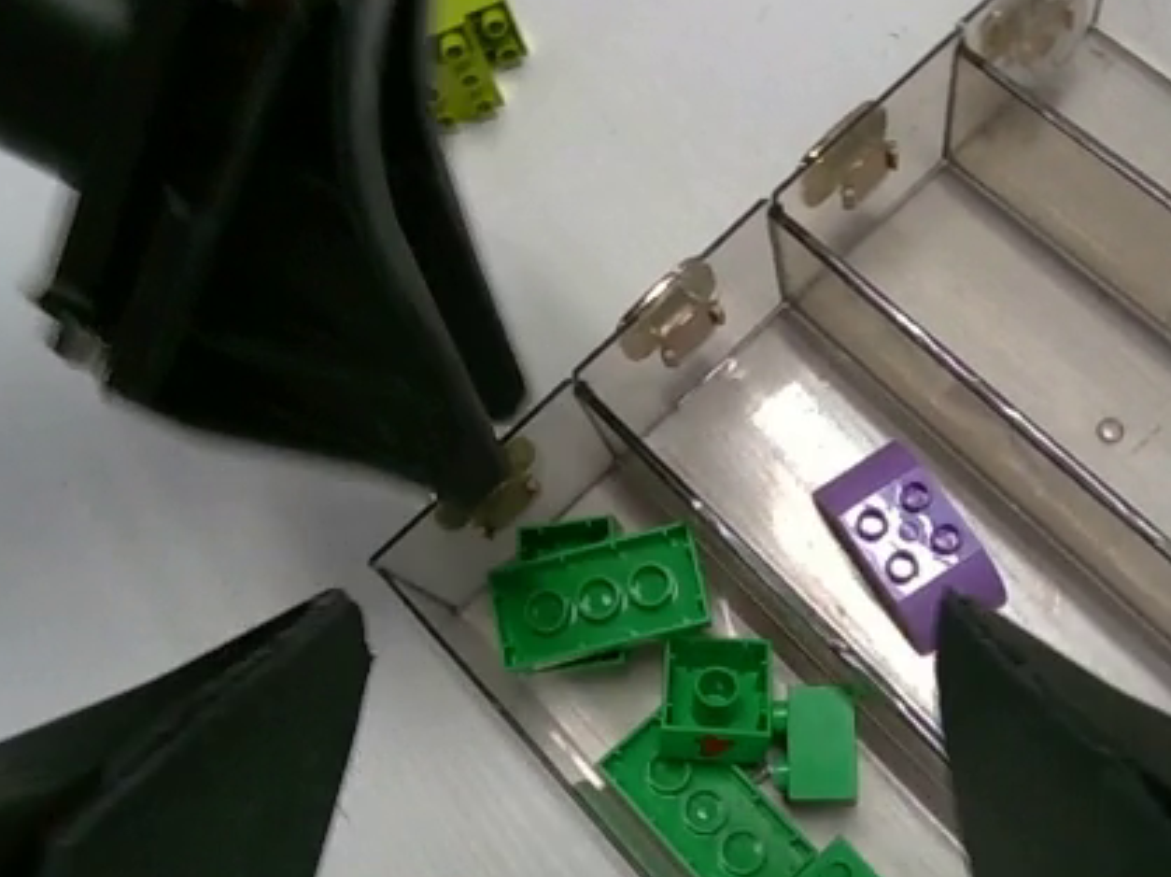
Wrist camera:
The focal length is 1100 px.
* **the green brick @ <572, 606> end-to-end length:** 6 centimeters
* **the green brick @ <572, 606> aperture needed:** 3 centimeters
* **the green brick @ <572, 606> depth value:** 33 centimeters
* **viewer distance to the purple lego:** 33 centimeters
